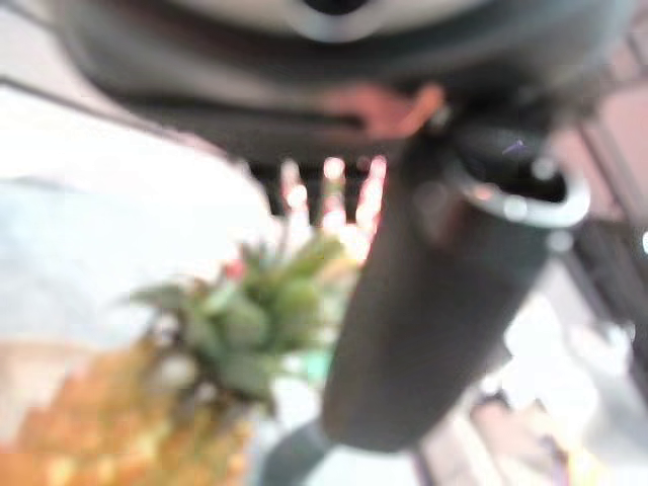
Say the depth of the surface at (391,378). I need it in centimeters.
8.0 cm
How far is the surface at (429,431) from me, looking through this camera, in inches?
3.6 in
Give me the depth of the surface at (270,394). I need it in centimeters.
15.7 cm
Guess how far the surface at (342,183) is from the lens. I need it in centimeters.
12.0 cm
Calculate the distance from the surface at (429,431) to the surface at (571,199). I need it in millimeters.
74 mm
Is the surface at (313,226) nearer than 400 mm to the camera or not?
Yep
